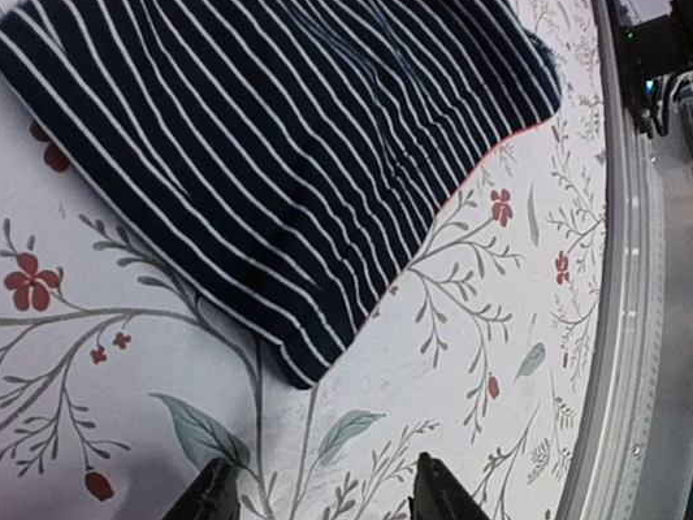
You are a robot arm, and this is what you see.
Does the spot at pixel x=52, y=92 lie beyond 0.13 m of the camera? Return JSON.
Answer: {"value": false}
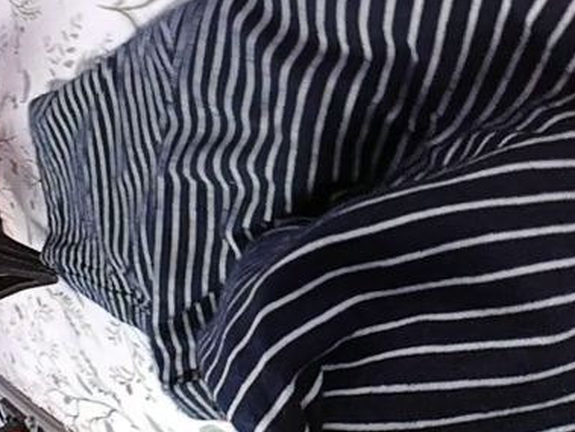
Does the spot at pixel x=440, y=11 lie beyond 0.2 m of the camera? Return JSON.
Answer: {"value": false}
